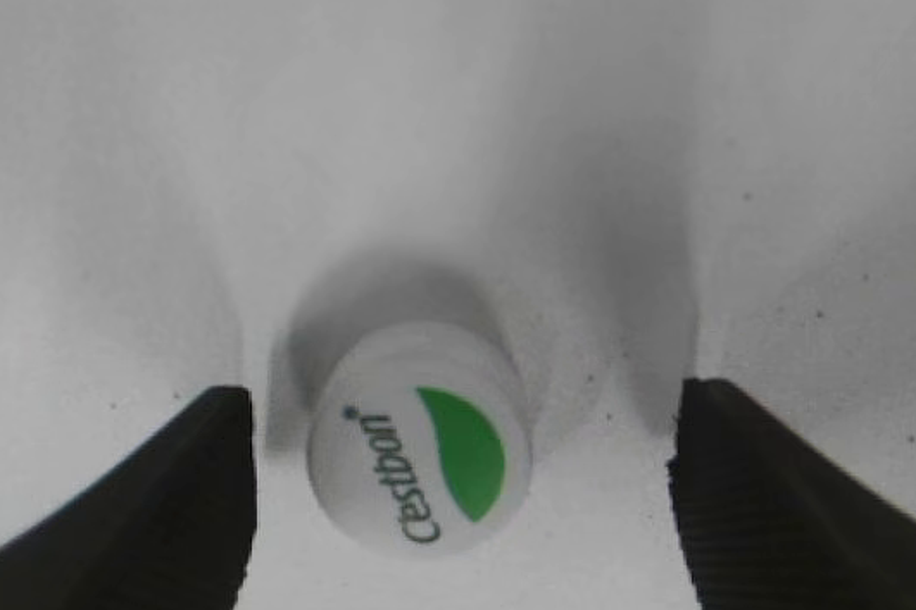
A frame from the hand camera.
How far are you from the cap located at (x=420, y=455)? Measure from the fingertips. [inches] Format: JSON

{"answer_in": 0.5}

